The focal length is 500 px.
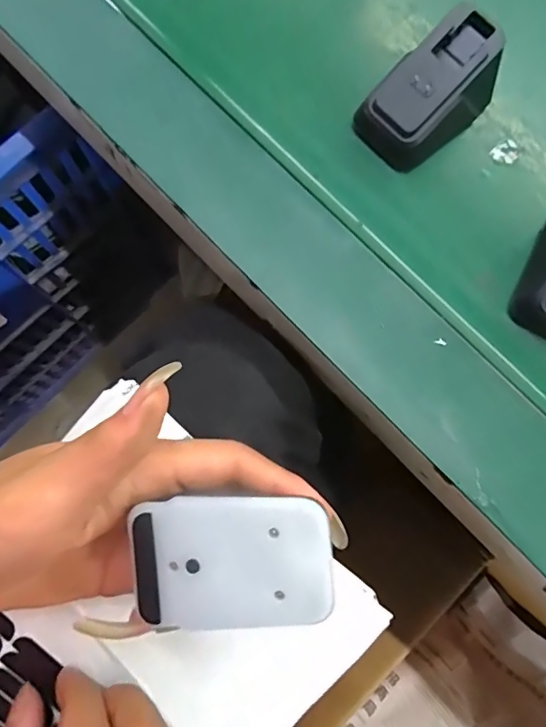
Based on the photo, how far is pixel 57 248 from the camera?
1.580ft

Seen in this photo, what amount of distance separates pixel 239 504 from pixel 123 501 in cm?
4.3

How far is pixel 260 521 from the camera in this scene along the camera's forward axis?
168 millimetres

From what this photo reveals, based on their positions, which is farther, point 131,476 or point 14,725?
point 14,725

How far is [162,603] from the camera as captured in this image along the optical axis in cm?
17.3

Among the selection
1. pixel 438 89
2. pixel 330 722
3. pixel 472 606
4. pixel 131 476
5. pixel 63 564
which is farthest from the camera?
pixel 472 606

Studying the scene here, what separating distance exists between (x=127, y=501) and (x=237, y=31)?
176.8cm

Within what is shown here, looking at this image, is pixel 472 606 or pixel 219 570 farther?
pixel 472 606

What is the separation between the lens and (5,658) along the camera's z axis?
23.2 cm

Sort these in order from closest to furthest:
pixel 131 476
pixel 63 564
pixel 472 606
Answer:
pixel 131 476 → pixel 63 564 → pixel 472 606

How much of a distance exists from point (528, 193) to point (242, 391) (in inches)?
6.90

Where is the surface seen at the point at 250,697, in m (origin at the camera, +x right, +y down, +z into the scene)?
(-0.010, 0.156, 0.234)

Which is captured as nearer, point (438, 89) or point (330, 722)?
point (438, 89)

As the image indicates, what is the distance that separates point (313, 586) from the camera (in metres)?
0.166

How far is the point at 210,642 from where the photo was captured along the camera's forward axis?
0.232 meters

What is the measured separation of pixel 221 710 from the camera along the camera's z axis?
9.17 inches

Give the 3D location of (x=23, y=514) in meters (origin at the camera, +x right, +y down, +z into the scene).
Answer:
(-0.077, 0.047, 0.154)

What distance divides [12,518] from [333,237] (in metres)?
0.174

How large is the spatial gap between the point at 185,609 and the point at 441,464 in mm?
121

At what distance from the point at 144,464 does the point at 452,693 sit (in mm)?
578

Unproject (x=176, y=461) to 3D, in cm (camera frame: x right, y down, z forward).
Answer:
(-3.5, 3.6, 18.3)

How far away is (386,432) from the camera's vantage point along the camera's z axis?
0.253m

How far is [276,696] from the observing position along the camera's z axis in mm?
235
